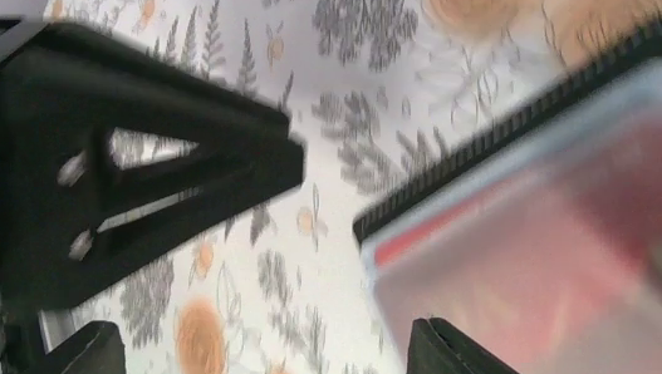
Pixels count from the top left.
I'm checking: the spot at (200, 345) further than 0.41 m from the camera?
Nope
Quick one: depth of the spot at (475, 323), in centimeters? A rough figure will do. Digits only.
14
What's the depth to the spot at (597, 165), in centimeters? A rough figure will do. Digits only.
13
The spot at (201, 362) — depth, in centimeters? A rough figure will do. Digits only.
25
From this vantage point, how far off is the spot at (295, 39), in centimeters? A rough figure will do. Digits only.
21
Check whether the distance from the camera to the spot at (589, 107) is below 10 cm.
Nope
